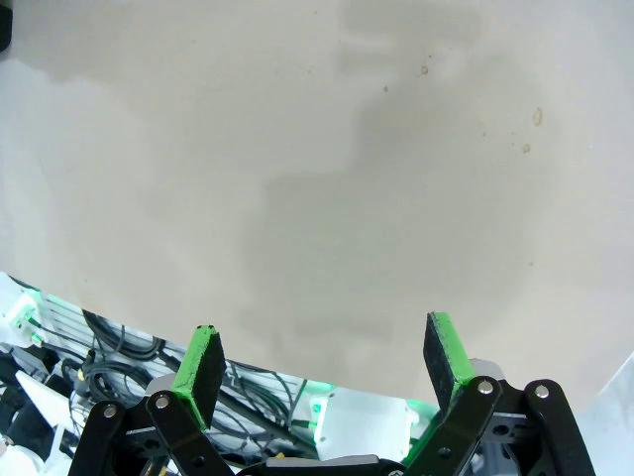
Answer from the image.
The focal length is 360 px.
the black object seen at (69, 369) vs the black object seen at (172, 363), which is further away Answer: black object seen at (69, 369)
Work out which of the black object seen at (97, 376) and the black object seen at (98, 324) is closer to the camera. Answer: black object seen at (98, 324)
